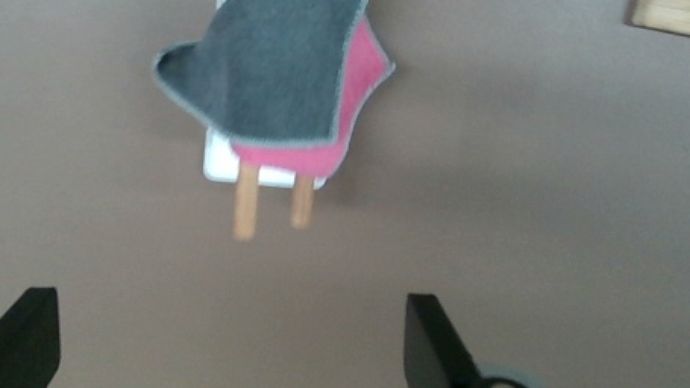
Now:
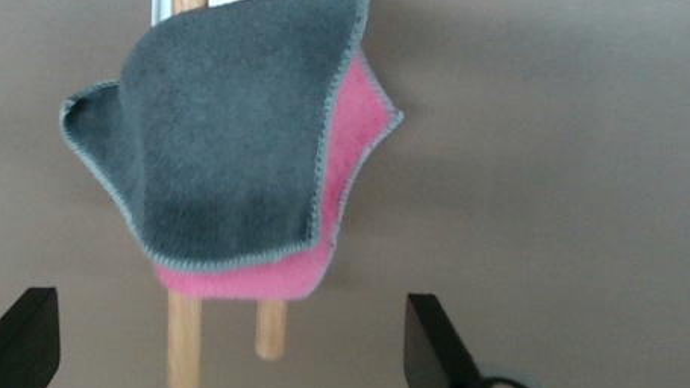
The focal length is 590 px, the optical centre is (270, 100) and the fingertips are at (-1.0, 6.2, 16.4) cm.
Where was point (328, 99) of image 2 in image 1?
[345, 43]
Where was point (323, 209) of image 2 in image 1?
[339, 123]
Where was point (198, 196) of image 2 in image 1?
[263, 96]
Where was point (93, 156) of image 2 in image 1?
[177, 91]
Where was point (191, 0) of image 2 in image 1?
out of view
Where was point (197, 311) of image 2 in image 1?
[257, 177]
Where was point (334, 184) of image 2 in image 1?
[347, 109]
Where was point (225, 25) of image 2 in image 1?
out of view
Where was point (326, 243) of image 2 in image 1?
[341, 145]
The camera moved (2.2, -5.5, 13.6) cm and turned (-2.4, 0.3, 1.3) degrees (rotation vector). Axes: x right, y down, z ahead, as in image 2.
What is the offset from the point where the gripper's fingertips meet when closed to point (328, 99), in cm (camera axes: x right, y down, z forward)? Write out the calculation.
Same point in image 1: (345, 43)
Lens distortion: small
With the camera's turn undone = (345, 43) rotated by (2.4, -0.3, -1.3) degrees = (341, 16)
Shift in y = 16 − 99 = -83 px
Pixels from centre = 16 − 100 = -84 px
Depth = (focal length × move down − pixels from centre × move ahead) ÷ shift = (590 × (-5.5) − (-84) × 13.6) ÷ (-83) = (-3245 − (-1142.4)) ÷ (-83) = -2102.6 ÷ (-83) = 25.3 cm
Right of the camera = (x − centre x) × depth ÷ focal length = (328 − 270) × 25.3 ÷ 590 = 2.5 cm
Down from the camera = (y − centre y) × depth ÷ focal length = (99 − 100) × 25.3 ÷ 590 = 0.0 cm
From the fingertips = (right, down, depth) − fingertips = (2.5, 0.0, 25.3) − (-1.0, 6.2, 16.4) = (3.5, -6.2, 8.9) cm
Between the fingers? no
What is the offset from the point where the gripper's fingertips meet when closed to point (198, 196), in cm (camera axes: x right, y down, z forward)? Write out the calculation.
Same point in image 1: (263, 96)
Lens distortion: small
With the camera's turn undone = (263, 96) rotated by (2.4, -0.3, -1.3) degrees = (260, 71)
Shift in y = 71 − 196 = -125 px
Pixels from centre = 71 − 100 = -29 px
Depth = (focal length × move down − pixels from centre × move ahead) ÷ shift = (590 × (-5.5) − (-29) × 13.6) ÷ (-125) = (-3245 − (-394.4)) ÷ (-125) = -2850.6 ÷ (-125) = 22.8 cm
Right of the camera = (x − centre x) × depth ÷ focal length = (198 − 270) × 22.8 ÷ 590 = -2.8 cm
Down from the camera = (y − centre y) × depth ÷ focal length = (196 − 100) × 22.8 ÷ 590 = 3.7 cm
From the fingertips = (right, down, depth) − fingertips = (-2.8, 3.7, 22.8) − (-1.0, 6.2, 16.4) = (-1.8, -2.5, 6.4) cm
Between the fingers? no
